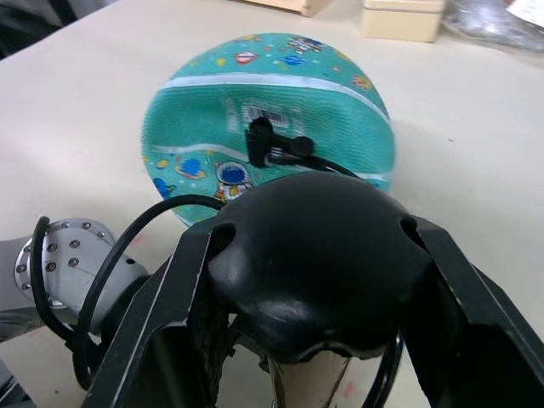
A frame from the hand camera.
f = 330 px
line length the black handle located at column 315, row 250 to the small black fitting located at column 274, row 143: 0.147m.
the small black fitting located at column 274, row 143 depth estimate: 0.203m.
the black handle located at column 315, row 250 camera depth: 0.064m.
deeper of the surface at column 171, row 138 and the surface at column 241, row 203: The surface at column 171, row 138.
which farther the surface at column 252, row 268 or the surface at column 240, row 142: The surface at column 240, row 142.
